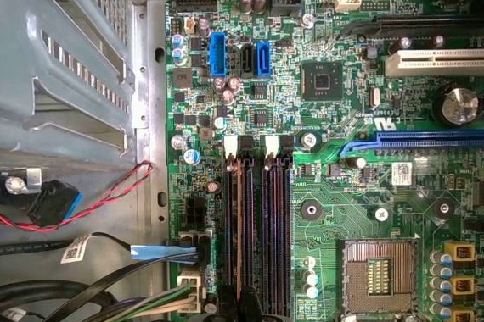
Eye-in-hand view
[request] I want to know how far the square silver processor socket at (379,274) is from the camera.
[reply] 18.9cm
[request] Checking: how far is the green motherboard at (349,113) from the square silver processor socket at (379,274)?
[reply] 9.2cm
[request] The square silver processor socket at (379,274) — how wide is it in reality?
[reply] 4.1cm
